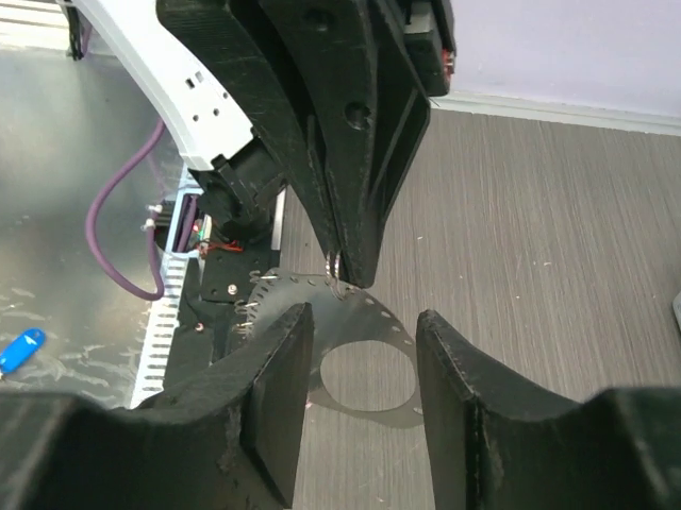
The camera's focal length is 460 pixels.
(1) What's the camera depth reading for point (172, 360)? In cm, please. A rough figure will do. Number only.
Solution: 48
(2) What's the camera depth reading for point (654, 440)? In cm, please. A rough figure will do. Number only.
Solution: 3
(3) What's the camera depth reading for point (15, 307)? In cm, please. A rough figure will do. Number only.
Solution: 49
(4) What's the camera depth reading for point (332, 98)? In cm, please. A rough figure will do. Number only.
Solution: 13
(5) What's the camera depth reading for point (350, 83)? In cm, please. A rough figure will do. Number only.
Solution: 13
